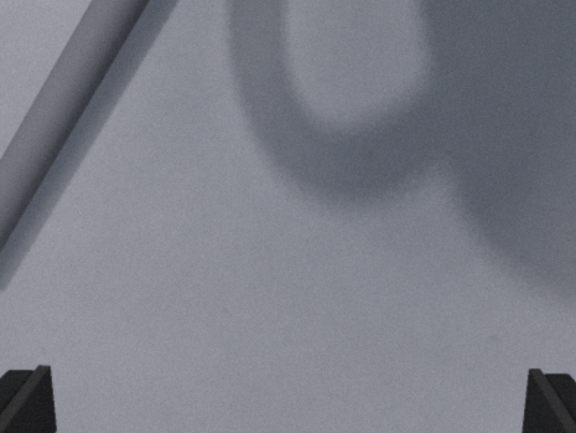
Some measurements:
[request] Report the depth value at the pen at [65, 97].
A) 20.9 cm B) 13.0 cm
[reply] B
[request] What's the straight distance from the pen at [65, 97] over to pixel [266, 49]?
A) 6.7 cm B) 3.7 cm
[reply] B
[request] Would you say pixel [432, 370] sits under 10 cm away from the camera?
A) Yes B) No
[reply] B
